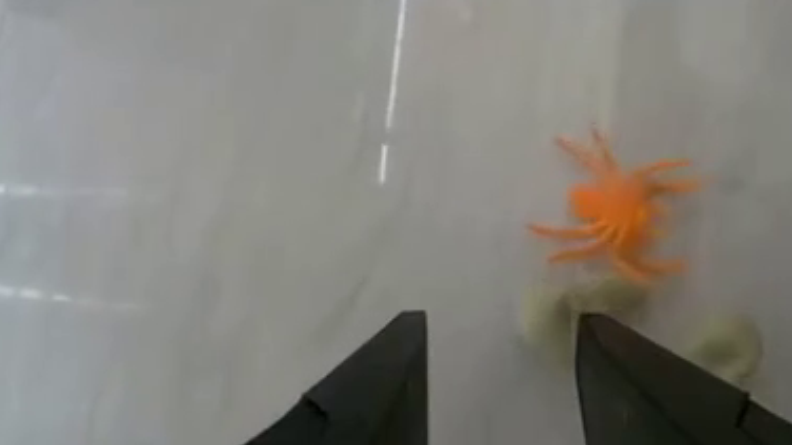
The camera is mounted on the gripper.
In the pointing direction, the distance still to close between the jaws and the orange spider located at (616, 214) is 3.7 centimetres.
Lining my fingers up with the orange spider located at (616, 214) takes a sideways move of 2.6 centimetres to the right.
